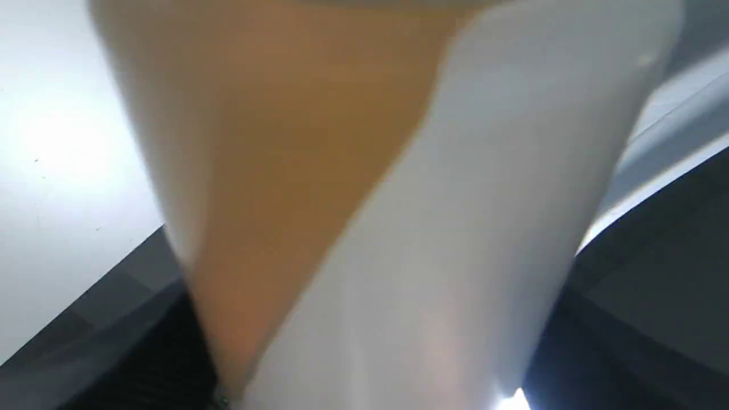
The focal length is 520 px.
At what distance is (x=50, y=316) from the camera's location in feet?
1.47

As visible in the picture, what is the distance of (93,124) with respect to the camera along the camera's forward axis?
1.100 ft

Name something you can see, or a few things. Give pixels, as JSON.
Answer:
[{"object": "bottle", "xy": [342, 199]}]

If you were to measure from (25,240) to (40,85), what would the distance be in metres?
0.13

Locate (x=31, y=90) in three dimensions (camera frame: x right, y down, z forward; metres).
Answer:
(-0.174, -0.044, 0.269)

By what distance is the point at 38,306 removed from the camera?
0.42 meters

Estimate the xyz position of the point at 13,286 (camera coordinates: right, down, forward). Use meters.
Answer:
(-0.251, 0.078, 0.368)

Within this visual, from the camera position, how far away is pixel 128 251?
20.29 inches

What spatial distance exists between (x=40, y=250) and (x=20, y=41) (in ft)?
0.61

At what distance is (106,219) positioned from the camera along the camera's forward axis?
43.3 centimetres

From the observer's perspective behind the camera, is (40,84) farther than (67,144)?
No

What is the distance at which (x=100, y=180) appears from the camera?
38.5 cm

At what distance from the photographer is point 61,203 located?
1.176 ft

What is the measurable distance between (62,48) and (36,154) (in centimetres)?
7.1

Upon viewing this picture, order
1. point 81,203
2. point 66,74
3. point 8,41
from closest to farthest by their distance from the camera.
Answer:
1. point 8,41
2. point 66,74
3. point 81,203

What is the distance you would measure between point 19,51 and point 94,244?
0.24 meters

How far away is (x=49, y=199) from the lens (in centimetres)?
34.3

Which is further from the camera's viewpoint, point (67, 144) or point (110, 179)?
point (110, 179)
